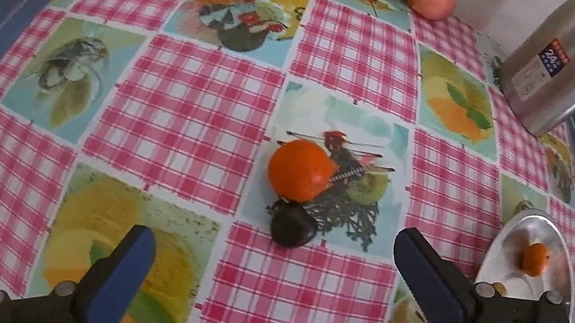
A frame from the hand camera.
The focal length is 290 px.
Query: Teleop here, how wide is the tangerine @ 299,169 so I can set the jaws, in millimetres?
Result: 39 millimetres
